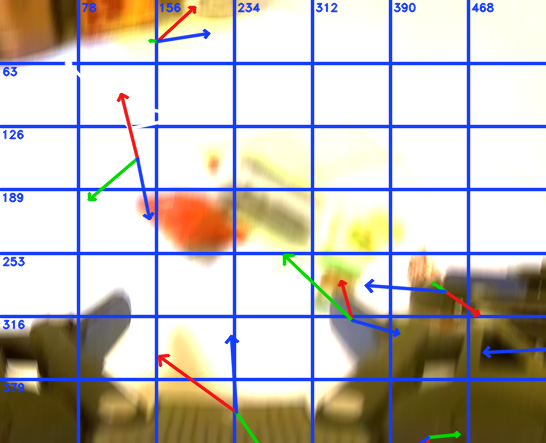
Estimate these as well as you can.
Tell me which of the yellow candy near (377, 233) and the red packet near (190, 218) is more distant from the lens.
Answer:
Of the yellow candy near (377, 233) and the red packet near (190, 218), the one with the larger depth is the yellow candy.
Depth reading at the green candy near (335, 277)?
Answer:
From the viewpoint of this photo, the green candy near (335, 277) is 22.9 centimetres away.
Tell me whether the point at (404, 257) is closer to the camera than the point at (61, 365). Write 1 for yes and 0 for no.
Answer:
0
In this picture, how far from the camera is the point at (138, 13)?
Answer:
The range from the camera to the point at (138, 13) is 43.6 centimetres.
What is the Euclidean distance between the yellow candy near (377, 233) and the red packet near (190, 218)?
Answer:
distance from the yellow candy near (377, 233) to the red packet near (190, 218) is roughly 12.8 centimetres
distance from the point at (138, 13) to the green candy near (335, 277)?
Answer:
The 3D distance between the point at (138, 13) and the green candy near (335, 277) comes to 43.0 centimetres.
